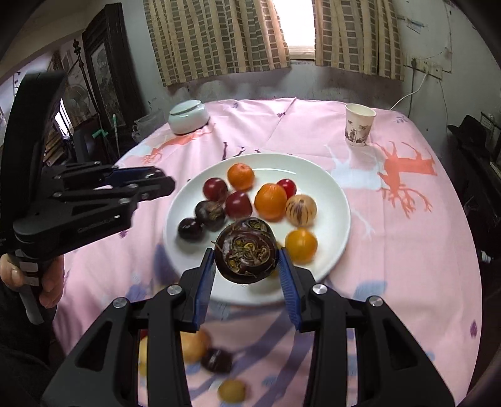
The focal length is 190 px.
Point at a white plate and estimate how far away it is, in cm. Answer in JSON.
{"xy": [332, 200], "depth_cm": 25.0}
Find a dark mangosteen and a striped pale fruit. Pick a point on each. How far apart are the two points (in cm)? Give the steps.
Dark mangosteen: pixel (246, 254), depth ≈ 10.8 cm
Striped pale fruit: pixel (301, 210), depth ≈ 22.8 cm
Difference across the image ≈ 6.9 cm
Depth difference = 22.8 - 10.8 = 12.0 cm
Total distance = sqrt(difference across the image^2 + depth difference^2) = sqrt(6.9^2 + 12.0^2) = 13.8 cm
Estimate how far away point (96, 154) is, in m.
1.515
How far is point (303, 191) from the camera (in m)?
0.290
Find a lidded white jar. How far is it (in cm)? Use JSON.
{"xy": [188, 116], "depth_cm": 52.9}
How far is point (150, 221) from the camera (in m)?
0.311
